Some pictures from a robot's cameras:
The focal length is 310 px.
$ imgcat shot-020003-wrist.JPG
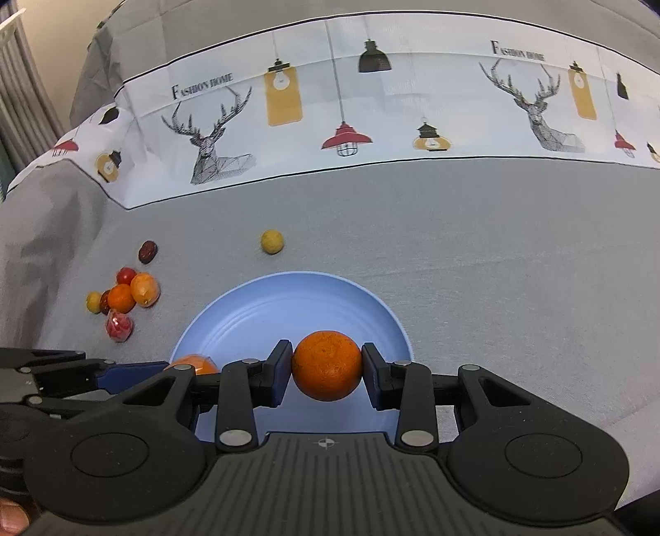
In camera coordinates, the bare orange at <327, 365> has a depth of 13 centimetres.
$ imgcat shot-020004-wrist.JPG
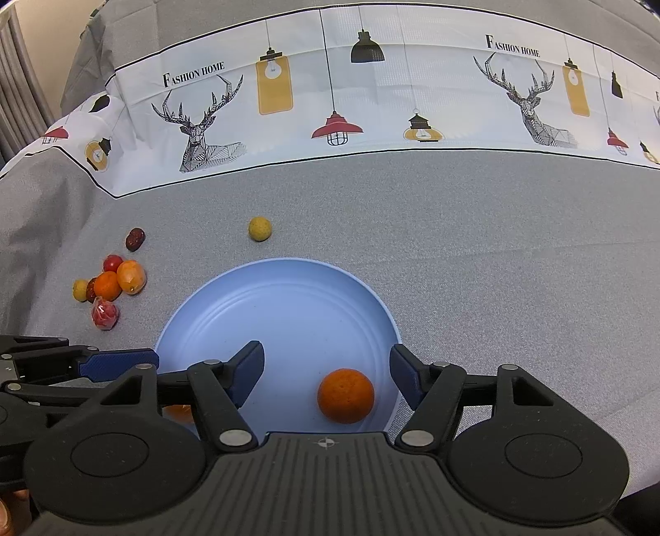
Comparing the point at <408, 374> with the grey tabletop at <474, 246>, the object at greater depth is the grey tabletop at <474, 246>.
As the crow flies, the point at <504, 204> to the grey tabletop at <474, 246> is 10 centimetres.
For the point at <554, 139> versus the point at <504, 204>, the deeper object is the point at <554, 139>.
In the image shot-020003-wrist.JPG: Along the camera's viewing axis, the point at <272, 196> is 42 centimetres out.
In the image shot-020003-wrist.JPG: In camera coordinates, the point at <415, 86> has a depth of 45 centimetres.
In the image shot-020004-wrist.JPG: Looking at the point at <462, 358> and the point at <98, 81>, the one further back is the point at <98, 81>.
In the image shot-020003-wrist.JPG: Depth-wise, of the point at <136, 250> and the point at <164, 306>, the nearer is the point at <164, 306>.
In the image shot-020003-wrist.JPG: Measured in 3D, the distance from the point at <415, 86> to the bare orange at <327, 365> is 51 centimetres.
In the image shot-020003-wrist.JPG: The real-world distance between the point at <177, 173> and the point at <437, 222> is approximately 47 centimetres.
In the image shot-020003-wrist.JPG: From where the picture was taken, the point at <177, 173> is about 51 centimetres away.
